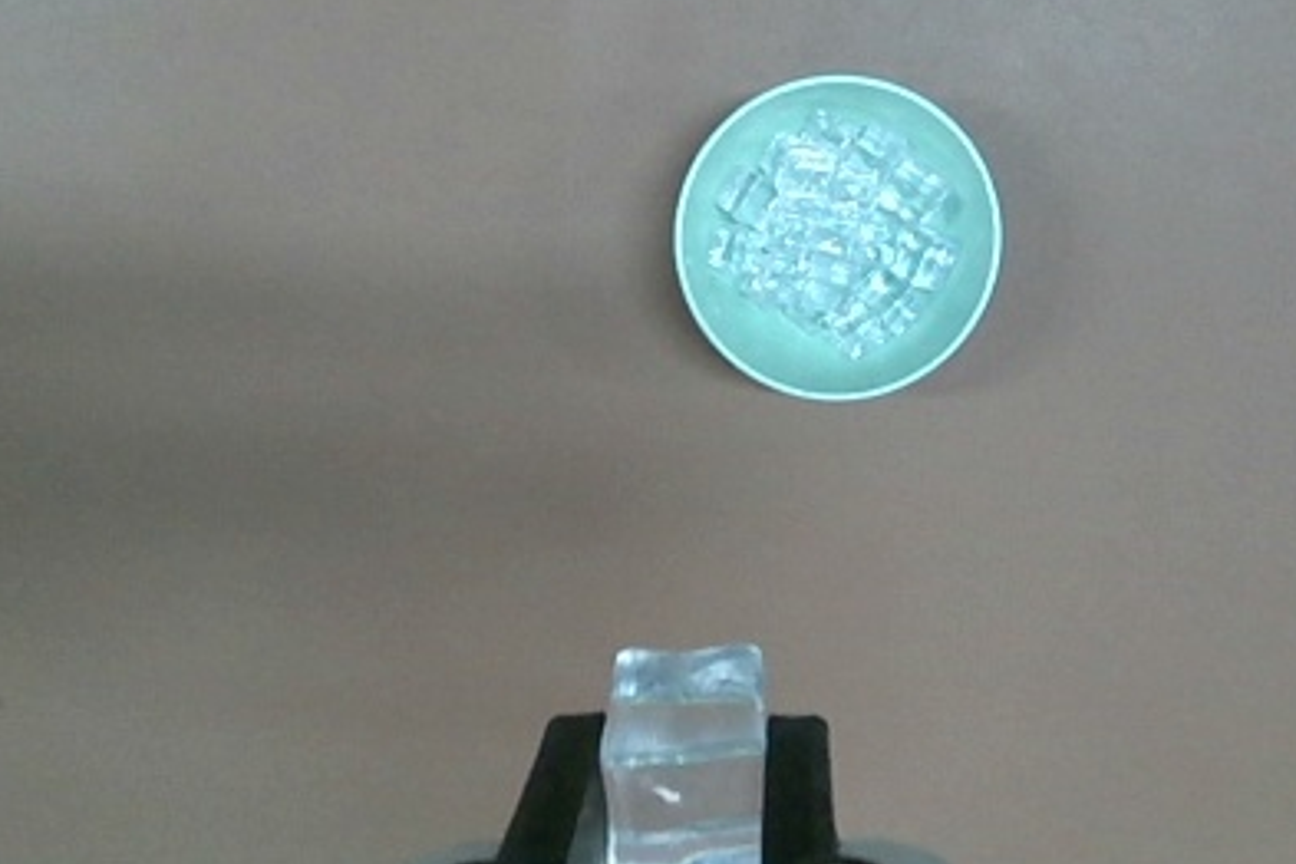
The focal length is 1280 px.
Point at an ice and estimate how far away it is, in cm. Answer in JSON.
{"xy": [845, 225], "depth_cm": 55.5}
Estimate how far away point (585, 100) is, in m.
0.569
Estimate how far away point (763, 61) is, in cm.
56.6
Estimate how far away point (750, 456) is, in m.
0.594
